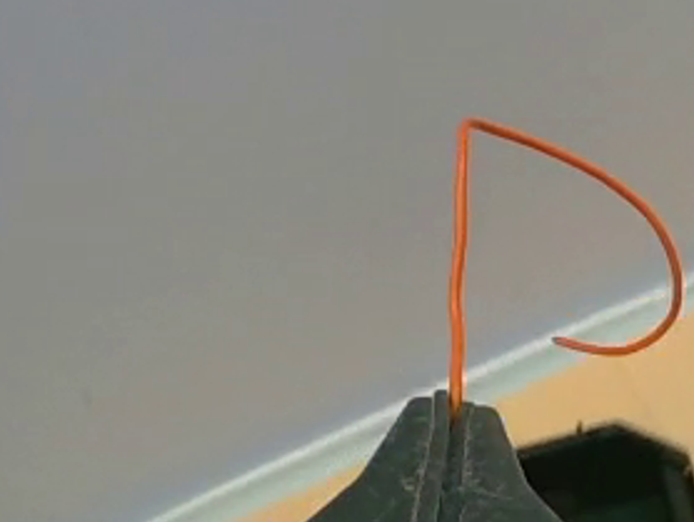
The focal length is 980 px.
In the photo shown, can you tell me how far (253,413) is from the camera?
723 millimetres

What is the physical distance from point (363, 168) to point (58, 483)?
1.041ft

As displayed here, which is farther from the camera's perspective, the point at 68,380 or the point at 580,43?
the point at 68,380

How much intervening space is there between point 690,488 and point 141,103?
39.4 centimetres

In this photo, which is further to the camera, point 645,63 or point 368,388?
point 368,388

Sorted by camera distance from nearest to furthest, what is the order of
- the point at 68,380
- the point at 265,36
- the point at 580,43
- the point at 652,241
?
the point at 265,36 → the point at 580,43 → the point at 68,380 → the point at 652,241

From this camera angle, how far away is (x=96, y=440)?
69.9 centimetres

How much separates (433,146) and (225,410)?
0.809 ft

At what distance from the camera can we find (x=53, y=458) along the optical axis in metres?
0.699

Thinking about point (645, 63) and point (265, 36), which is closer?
point (265, 36)

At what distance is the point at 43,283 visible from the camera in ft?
2.003

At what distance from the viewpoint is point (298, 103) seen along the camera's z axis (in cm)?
57.7

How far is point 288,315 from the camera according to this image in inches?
26.52

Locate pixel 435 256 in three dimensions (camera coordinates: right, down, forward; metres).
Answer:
(0.062, -0.003, 0.675)

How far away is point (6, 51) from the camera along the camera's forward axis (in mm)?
518

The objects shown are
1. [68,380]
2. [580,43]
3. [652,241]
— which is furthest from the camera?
[652,241]

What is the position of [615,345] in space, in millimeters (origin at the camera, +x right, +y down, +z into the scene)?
(205, 65, 725)

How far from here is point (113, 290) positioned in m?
0.625

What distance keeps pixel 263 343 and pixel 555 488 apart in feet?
0.728

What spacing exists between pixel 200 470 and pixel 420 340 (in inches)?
7.51

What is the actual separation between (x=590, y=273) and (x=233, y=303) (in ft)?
0.871

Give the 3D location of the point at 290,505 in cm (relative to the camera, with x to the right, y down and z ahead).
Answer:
(-4.0, 17.9, 72.1)

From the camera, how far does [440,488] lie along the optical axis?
104mm
